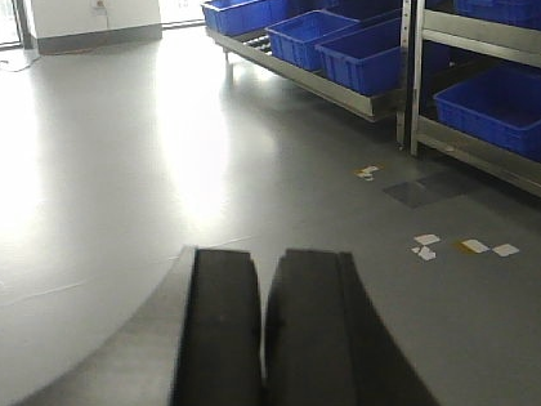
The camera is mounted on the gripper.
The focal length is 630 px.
The point at [144, 174] has a depth from the camera of 2.49 m.
The estimated distance from the point at [187, 241] to the point at [417, 9] is 1.16 m.
The distance from the camera to the point at [120, 308] is 1.72 m.
The point at [417, 9] is at a depth of 2.25 m.
